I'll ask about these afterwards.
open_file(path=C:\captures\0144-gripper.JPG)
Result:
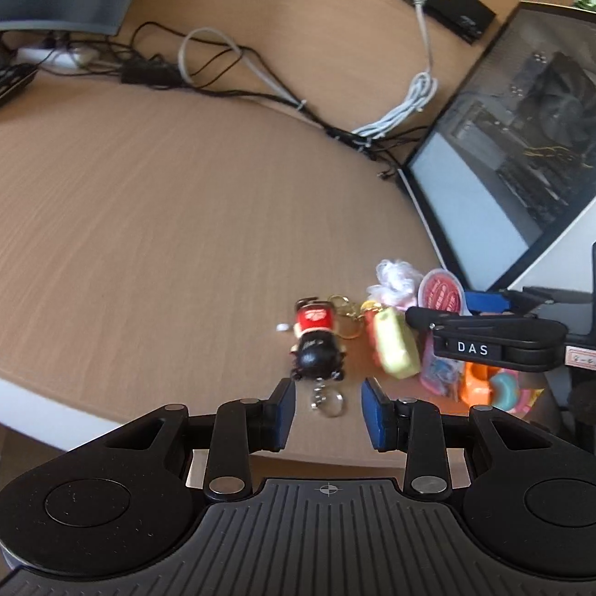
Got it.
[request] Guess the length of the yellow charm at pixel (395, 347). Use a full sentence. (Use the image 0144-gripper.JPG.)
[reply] From one end to the other, the yellow charm at pixel (395, 347) is roughly 5.7 centimetres.
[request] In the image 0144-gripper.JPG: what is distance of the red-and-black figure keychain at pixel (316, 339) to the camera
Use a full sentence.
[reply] Judging by eye, the red-and-black figure keychain at pixel (316, 339) is 23.5 centimetres from the camera.
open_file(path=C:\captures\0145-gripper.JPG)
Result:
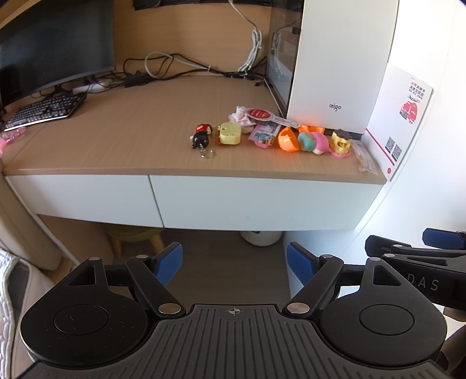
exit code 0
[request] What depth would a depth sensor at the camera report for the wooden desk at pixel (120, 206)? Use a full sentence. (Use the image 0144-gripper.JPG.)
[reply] The wooden desk at pixel (120, 206) appears at a camera distance of 25.8 centimetres.
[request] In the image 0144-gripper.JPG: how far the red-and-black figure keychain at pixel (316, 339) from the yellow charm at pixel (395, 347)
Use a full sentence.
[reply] The vector from the red-and-black figure keychain at pixel (316, 339) to the yellow charm at pixel (395, 347) has a length of 6.6 centimetres.
